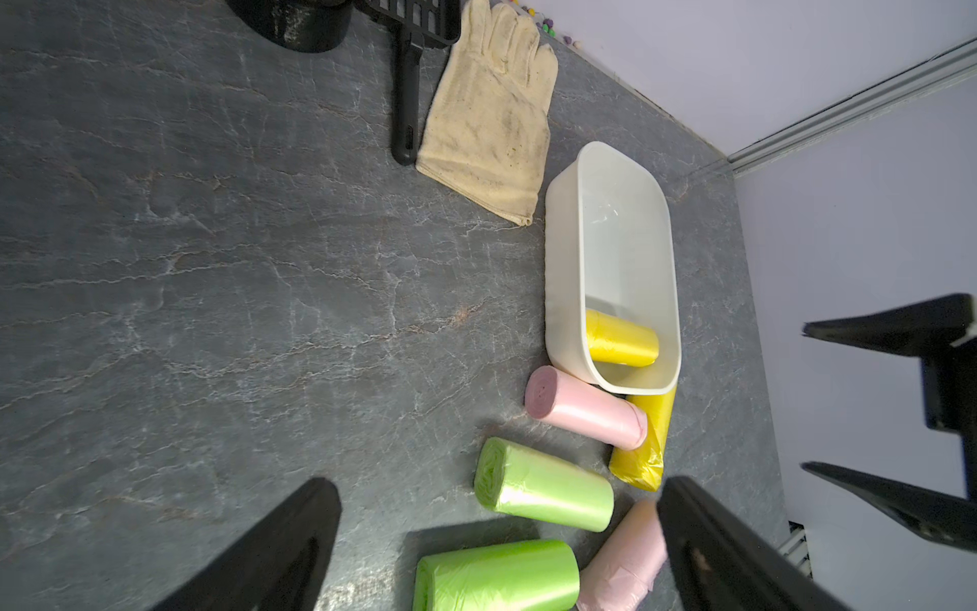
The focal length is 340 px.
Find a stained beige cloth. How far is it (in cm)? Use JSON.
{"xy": [486, 130], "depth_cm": 35.7}
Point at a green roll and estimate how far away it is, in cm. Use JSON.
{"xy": [527, 484], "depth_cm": 27.3}
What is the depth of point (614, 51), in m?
0.522
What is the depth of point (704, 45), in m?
0.517
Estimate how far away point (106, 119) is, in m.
0.200
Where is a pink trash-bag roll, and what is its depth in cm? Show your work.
Position in the image: (565, 401)
Opposite edges: (576, 432), (597, 388)
Span in the image = √((597 − 576)² + (432 − 388)²) = 49 px
True span ≈ 4.4 cm
Depth = focal length × true span ÷ span in the image = 340 × 4.4 ÷ 49 = 30.5 cm
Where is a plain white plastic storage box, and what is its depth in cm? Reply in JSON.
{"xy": [608, 225], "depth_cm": 44.9}
